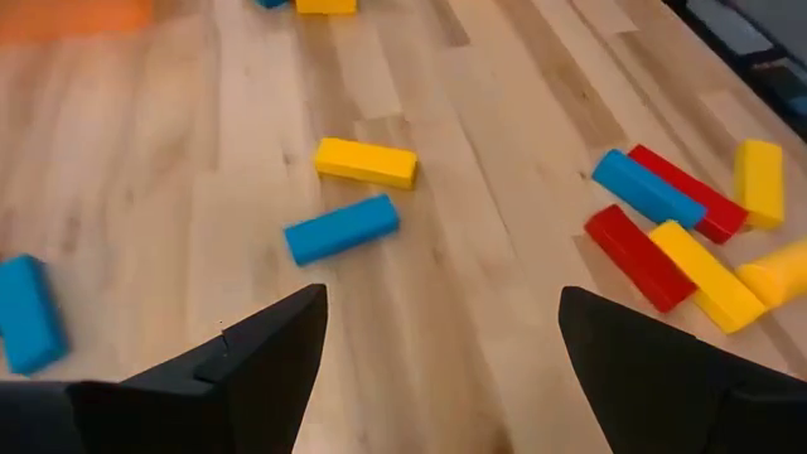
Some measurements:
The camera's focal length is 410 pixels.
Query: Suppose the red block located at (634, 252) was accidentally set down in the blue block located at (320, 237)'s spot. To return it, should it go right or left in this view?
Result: right
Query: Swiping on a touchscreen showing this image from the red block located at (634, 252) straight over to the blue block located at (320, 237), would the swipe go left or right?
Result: left
